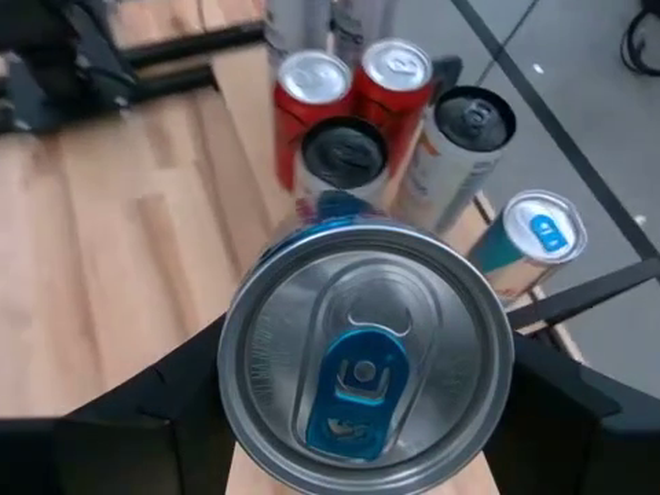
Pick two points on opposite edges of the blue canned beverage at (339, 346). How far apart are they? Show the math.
Real size: about 5.1 cm
Edge pixels: (244, 283), (484, 443)
Size in pixels = sqrt((484 - 244)^2 + (443 - 283)^2) = 288 px
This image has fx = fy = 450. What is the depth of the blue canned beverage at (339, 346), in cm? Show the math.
Distance = focal length * real size / size in pixels = 450 * 5.1 / 288 = 8.0 cm
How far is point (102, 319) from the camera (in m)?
0.418
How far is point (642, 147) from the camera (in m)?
1.647
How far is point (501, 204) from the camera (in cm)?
151.2
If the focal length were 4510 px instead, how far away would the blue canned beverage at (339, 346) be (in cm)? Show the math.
Distance = focal length * real size / size in pixels = 4510 * 5.1 / 288 = 79.9 cm
